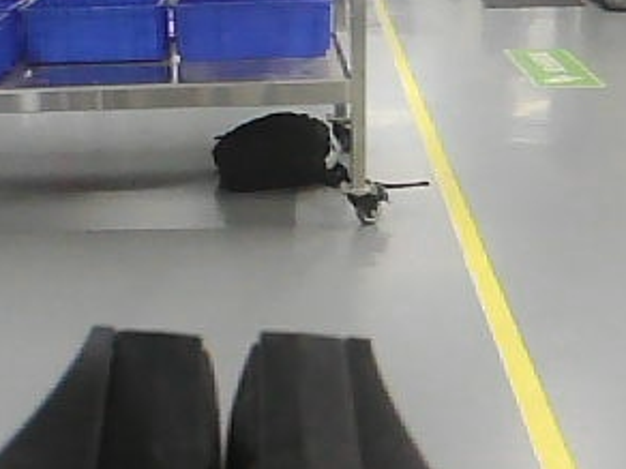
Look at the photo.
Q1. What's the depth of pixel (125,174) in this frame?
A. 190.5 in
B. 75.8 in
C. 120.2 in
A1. C. 120.2 in

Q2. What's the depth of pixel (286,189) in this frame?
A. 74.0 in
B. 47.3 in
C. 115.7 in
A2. C. 115.7 in

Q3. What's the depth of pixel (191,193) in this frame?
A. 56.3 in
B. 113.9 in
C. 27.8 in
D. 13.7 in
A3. B. 113.9 in

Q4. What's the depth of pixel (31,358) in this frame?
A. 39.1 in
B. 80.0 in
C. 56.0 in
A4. B. 80.0 in

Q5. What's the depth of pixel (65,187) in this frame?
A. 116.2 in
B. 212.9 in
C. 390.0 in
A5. A. 116.2 in

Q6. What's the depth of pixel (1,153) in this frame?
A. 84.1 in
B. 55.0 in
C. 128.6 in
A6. C. 128.6 in

